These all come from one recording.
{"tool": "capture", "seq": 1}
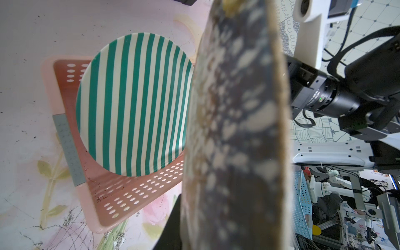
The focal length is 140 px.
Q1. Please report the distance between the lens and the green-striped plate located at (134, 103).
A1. 23.7 centimeters.

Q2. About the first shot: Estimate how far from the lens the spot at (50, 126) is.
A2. 20.8 centimeters.

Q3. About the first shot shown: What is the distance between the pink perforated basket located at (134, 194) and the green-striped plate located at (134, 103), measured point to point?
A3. 14.1 centimeters.

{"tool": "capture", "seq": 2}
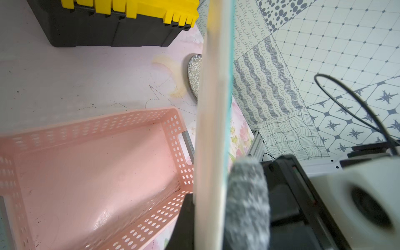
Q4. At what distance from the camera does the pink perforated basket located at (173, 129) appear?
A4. 37.0 centimeters.

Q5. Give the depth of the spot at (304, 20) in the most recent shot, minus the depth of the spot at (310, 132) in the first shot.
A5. -17.2 centimeters.

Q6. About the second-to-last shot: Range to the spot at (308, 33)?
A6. 19.3 centimeters.

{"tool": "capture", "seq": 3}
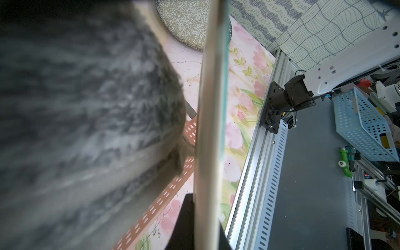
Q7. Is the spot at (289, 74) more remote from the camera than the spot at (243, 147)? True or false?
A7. True.

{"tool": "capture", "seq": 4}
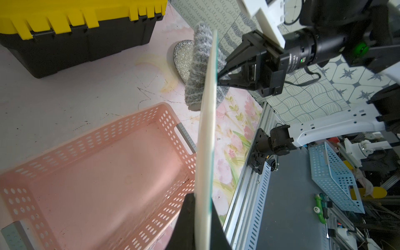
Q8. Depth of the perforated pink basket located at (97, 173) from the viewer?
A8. 29.4 centimeters.

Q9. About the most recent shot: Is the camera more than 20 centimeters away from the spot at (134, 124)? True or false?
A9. True.

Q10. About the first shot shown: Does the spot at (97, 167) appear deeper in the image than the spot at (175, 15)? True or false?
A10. False.

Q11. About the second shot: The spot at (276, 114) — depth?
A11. 74.2 centimeters.

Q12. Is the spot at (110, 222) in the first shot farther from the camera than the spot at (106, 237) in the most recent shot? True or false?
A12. False.

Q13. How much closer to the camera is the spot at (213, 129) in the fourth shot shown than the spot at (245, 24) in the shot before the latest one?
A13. 56.8 centimeters.

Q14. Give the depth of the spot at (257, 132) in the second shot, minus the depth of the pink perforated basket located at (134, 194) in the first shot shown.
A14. 58.4 centimeters.

